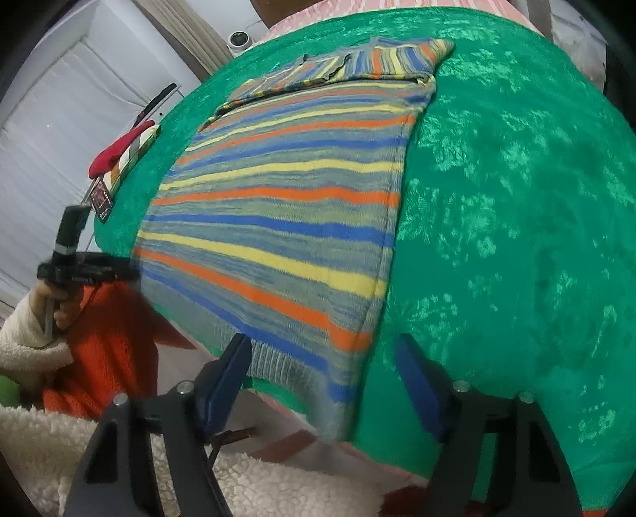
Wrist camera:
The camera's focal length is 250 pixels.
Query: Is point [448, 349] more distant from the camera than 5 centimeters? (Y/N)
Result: Y.
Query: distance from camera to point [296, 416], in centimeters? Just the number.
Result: 13.2
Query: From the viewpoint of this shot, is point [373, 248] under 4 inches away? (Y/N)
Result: N.
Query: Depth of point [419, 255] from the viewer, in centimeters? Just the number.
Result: 12.6
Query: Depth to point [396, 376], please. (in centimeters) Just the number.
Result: 10.9
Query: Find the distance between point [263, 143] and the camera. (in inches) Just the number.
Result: 9.2
